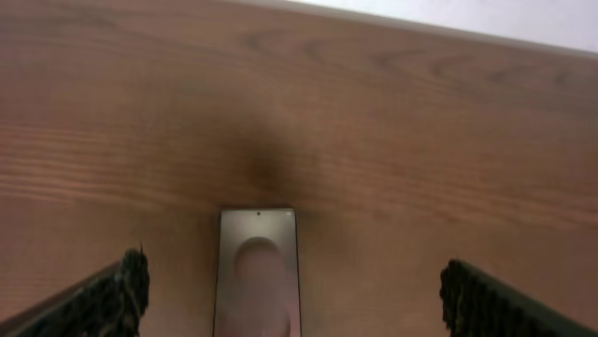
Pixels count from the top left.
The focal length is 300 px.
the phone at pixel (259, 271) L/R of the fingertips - left
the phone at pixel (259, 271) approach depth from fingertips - 5.7 inches
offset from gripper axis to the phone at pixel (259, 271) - 1.6 inches to the left, 5.6 inches down
